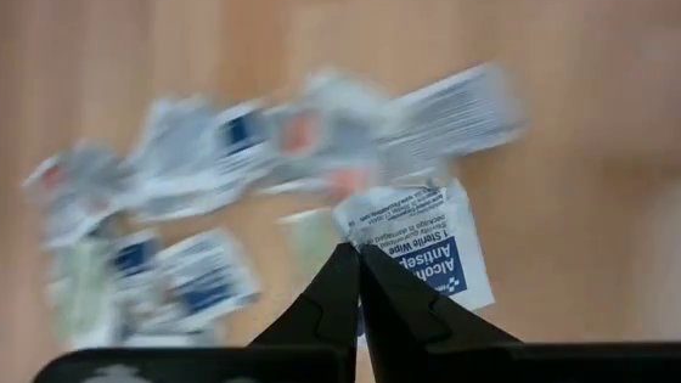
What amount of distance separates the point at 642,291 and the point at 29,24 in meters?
0.385

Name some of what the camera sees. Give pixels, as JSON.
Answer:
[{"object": "packet", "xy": [420, 240]}]

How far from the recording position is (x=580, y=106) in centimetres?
19.6

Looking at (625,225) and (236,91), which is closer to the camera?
(625,225)

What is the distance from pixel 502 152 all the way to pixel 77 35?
265mm

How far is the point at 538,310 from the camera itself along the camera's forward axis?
0.196 m

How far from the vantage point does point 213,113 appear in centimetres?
22.2

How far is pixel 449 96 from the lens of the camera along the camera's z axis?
0.680 ft

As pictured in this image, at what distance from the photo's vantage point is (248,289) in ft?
0.732

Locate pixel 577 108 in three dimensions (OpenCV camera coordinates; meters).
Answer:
(0.115, -0.040, 0.196)

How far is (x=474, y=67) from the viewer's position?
20.5cm

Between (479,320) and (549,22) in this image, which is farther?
(549,22)

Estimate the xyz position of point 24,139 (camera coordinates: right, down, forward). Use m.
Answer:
(-0.207, -0.034, 0.255)

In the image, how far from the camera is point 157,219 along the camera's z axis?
0.226 metres

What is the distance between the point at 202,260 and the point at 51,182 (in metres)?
0.111

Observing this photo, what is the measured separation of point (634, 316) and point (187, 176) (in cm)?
23.3

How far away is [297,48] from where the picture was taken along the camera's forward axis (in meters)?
0.222
